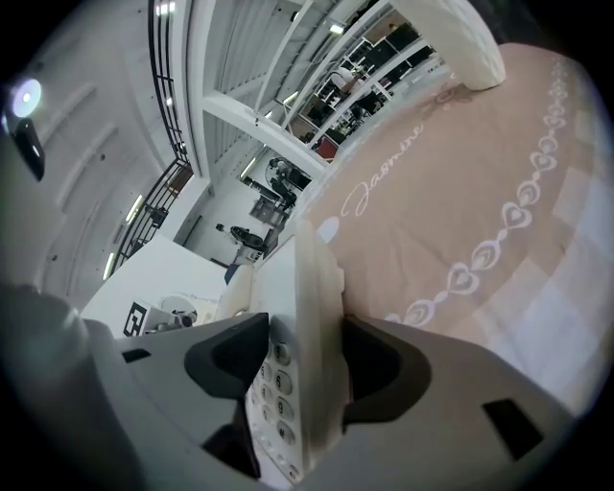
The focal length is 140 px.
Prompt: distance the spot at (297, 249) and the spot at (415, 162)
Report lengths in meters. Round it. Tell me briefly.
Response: Somewhere around 0.16 m.

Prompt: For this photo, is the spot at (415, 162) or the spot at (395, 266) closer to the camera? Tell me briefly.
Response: Going with the spot at (395, 266).

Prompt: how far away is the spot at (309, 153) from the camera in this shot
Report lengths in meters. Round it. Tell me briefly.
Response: It's about 1.79 m away.

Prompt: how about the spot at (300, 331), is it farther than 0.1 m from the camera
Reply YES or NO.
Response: NO.

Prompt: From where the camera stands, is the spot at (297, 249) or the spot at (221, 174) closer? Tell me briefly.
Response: It looks like the spot at (297, 249) is nearer.

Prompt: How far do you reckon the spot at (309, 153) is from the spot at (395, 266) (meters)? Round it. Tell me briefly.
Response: Just about 2.10 m.

